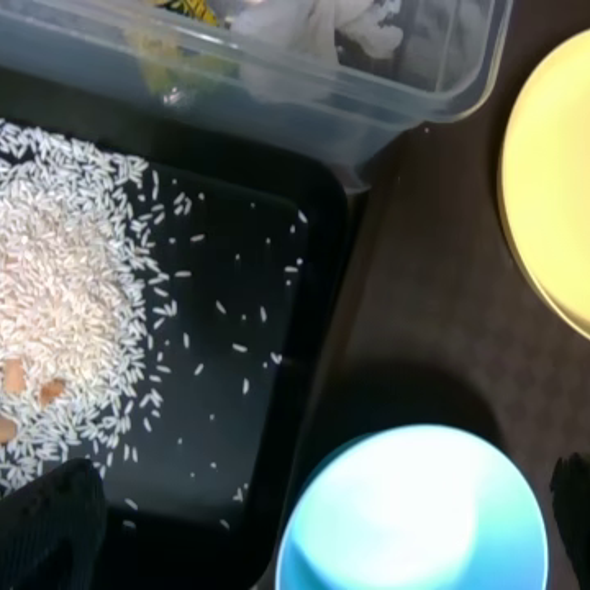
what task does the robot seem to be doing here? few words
Probably scooping or transferring rice
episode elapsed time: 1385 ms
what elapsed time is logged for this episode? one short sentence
The logged elapsed time is 1385 ms.
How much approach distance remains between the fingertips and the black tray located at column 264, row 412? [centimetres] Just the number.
13.2
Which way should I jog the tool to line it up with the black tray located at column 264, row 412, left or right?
left
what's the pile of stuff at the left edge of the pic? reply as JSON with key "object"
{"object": "rice"}
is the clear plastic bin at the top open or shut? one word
Open
